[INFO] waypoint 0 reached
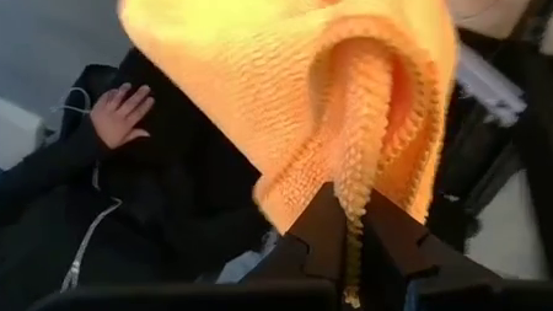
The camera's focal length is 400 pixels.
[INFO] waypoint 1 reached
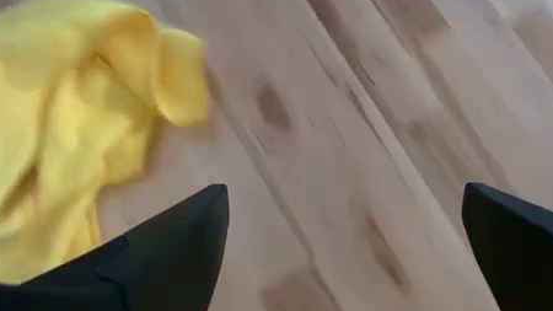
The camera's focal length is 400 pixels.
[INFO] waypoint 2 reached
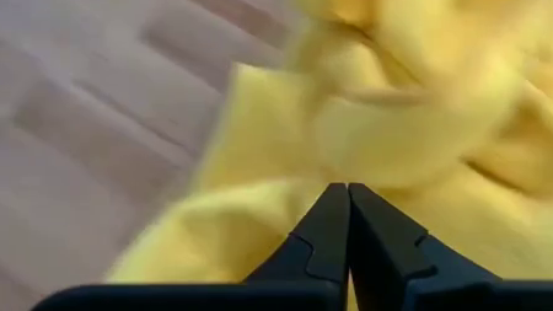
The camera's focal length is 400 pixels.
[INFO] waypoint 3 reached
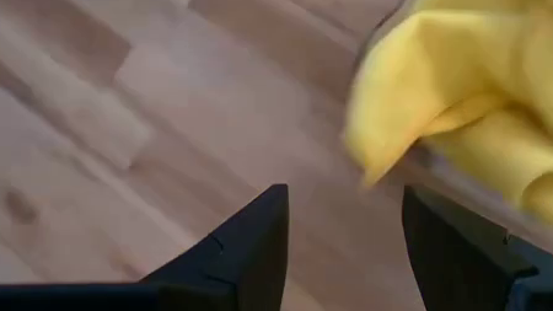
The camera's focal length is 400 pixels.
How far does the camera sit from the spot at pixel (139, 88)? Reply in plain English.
The spot at pixel (139, 88) has a depth from the camera of 30.3 cm.
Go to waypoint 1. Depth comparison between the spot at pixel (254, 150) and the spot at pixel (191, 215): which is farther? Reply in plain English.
When the spot at pixel (254, 150) and the spot at pixel (191, 215) are compared by camera distance, the farther is the spot at pixel (254, 150).
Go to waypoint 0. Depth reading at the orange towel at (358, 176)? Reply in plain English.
From the lens, the orange towel at (358, 176) is about 8.7 cm away.
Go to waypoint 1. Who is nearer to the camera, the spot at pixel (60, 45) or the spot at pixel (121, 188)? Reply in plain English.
Of the spot at pixel (60, 45) and the spot at pixel (121, 188), the lower depth value goes to the spot at pixel (60, 45).
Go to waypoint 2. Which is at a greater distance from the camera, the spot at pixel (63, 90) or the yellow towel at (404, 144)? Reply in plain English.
Between the yellow towel at (404, 144) and the spot at pixel (63, 90), the one that lies farther from the camera is the spot at pixel (63, 90).
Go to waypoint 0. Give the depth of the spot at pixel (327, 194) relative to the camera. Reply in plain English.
The range from the camera to the spot at pixel (327, 194) is 9.7 cm.
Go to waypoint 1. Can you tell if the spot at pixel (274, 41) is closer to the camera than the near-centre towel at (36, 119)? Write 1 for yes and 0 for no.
0
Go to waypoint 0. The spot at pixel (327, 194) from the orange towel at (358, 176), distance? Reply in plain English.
Between the spot at pixel (327, 194) and the orange towel at (358, 176), the distance is 1.2 cm.
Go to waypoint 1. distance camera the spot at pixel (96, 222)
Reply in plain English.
The distance between the lens and the spot at pixel (96, 222) is 26.2 cm.
